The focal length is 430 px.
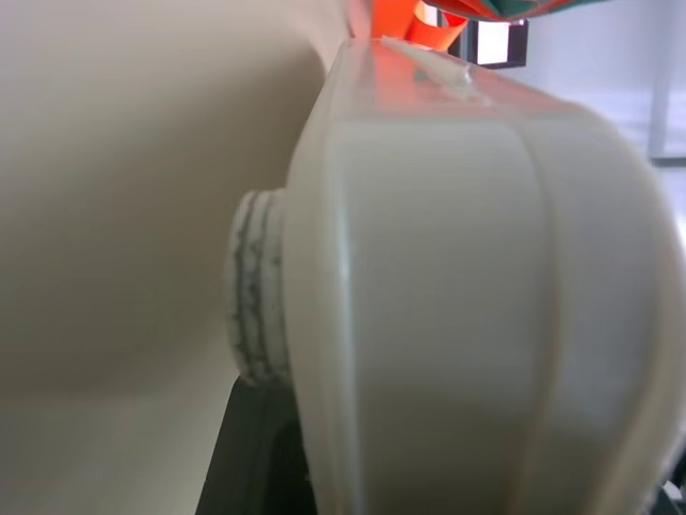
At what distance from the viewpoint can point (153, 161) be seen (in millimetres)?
126

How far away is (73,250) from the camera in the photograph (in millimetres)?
108

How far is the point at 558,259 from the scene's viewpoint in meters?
0.045

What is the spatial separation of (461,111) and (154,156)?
0.100 metres

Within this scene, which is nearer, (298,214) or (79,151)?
(298,214)

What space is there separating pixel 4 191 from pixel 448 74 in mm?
100

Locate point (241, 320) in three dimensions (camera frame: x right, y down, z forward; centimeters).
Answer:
(-1.2, 0.7, 5.1)

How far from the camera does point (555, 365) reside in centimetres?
4.5

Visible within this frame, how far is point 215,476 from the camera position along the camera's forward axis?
0.205 feet

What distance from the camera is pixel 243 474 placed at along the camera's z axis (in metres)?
0.059

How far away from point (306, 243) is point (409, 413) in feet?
0.076

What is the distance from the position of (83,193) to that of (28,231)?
1.6cm

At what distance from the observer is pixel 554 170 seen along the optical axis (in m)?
0.048

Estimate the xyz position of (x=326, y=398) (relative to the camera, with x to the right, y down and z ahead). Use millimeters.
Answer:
(-2, 16, 48)

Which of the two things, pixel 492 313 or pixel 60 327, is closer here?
pixel 492 313

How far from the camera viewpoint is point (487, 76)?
0.083 m

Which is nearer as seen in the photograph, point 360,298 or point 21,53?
point 360,298

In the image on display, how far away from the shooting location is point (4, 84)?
87 mm

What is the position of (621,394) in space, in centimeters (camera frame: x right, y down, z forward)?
(3.0, 1.5, 4.6)

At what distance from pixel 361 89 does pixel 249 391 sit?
5.6 cm
